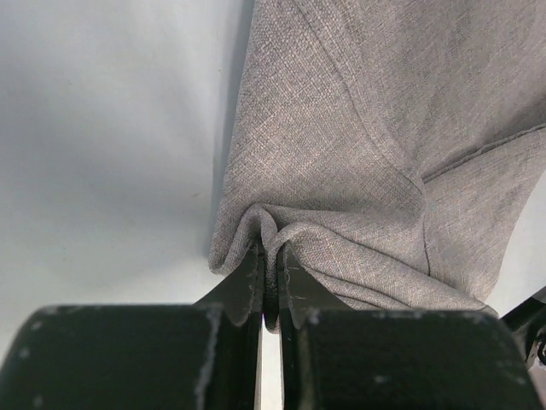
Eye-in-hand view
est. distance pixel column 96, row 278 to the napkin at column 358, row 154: 13.0 centimetres
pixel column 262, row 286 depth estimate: 9.5 centimetres
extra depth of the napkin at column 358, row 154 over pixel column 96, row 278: 3.7 centimetres
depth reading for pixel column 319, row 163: 15.9 centimetres
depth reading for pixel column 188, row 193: 13.6 centimetres
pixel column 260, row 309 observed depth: 7.4 centimetres
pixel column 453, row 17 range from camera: 16.4 centimetres
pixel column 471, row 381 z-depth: 3.0 centimetres
